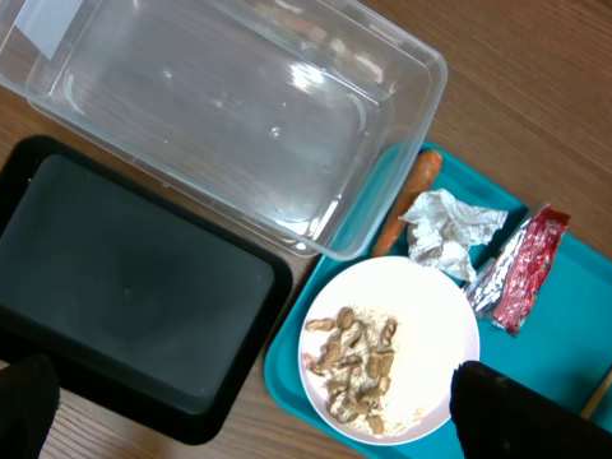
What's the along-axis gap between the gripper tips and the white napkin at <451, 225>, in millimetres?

approx. 279 mm

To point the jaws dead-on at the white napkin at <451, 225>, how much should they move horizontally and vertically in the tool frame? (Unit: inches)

7.2 in right, then 3.7 in down

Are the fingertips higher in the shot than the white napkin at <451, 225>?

no

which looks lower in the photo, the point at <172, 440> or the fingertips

the point at <172, 440>

